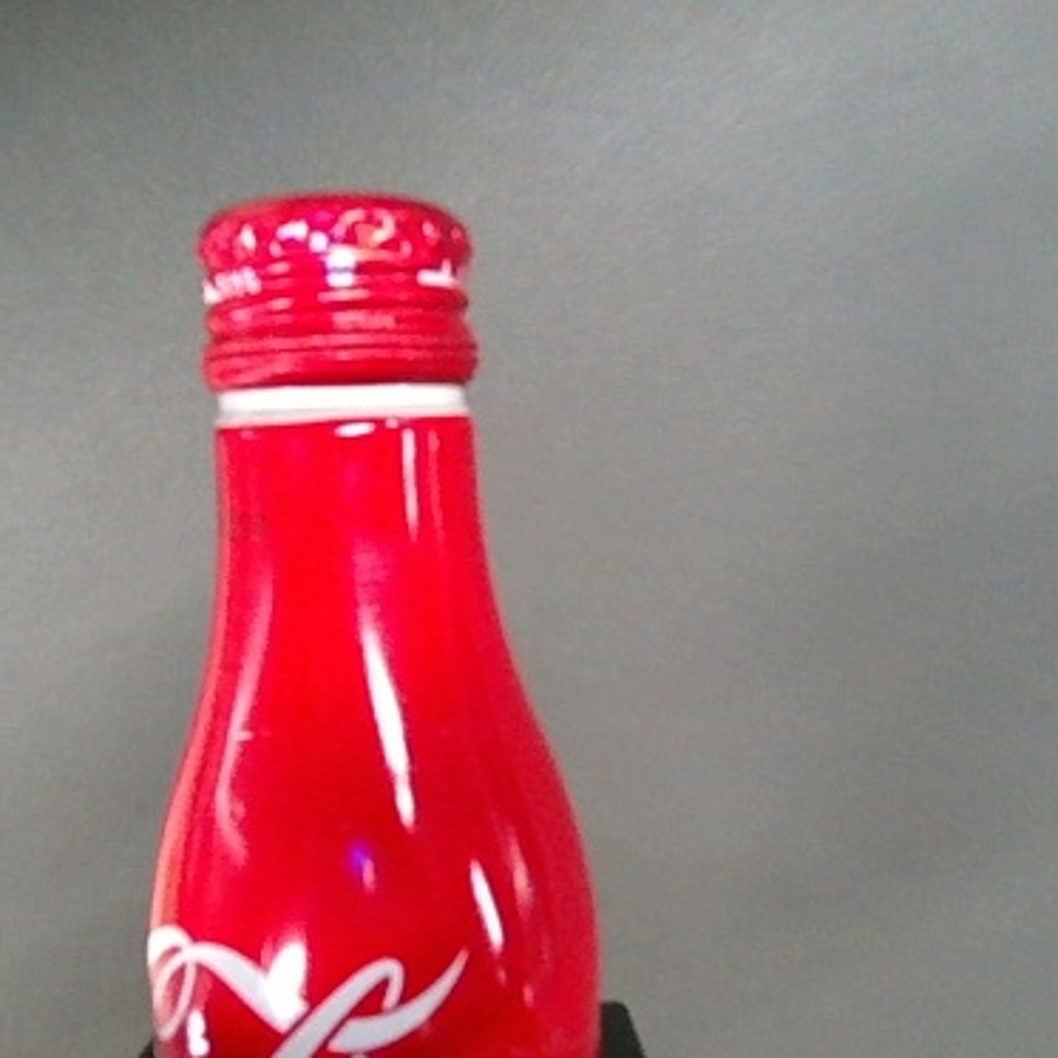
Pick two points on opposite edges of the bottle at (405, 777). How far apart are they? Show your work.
Physical size ≈ 3.9 cm
Edges: (180, 777), (557, 777)
Size in the image = 557 - 180 = 377 px
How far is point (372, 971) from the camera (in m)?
0.101
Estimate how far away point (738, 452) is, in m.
0.305
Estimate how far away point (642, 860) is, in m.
0.338
